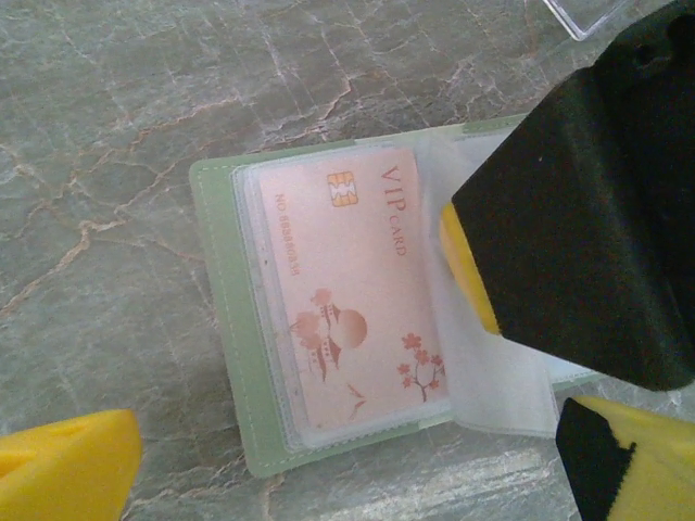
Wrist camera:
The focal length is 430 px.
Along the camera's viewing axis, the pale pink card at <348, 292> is 14 cm out.
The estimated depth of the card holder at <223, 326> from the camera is 14 cm.
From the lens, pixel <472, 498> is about 15 cm away.
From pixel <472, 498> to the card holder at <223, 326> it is 11 cm.
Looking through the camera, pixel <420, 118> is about 16 cm away.
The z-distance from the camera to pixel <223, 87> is 15 cm.
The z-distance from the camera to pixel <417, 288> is 15 cm.
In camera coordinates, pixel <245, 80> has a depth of 15 cm.
